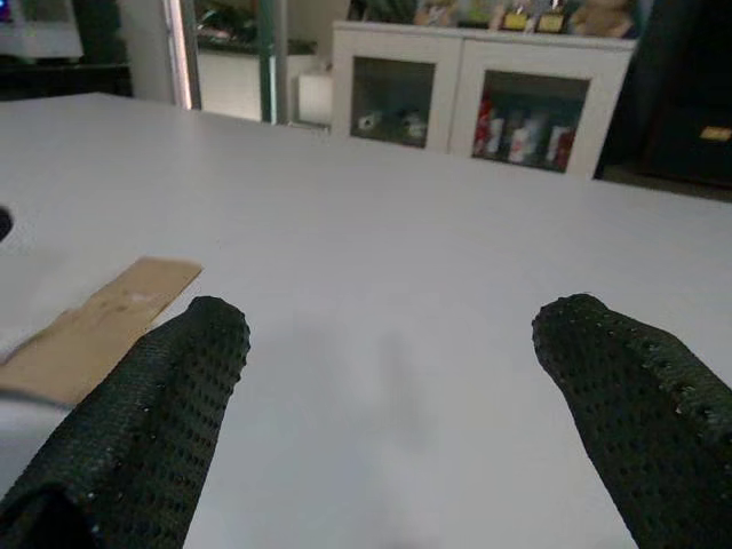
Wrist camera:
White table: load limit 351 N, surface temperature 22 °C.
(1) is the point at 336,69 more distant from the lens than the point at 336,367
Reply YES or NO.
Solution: YES
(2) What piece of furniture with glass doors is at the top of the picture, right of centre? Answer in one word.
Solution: Cabinet
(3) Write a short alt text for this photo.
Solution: A robot gripper's black fingers open above a mostly empty white table.
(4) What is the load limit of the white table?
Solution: The white table's load limit is 351 N.
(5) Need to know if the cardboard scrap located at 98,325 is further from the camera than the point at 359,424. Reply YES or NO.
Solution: YES
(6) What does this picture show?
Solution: Two dark, textured gripper fingers reach over a white tabletop with a flat brown piece of cardboard on the left and a white glass-doored cabinet in the background.
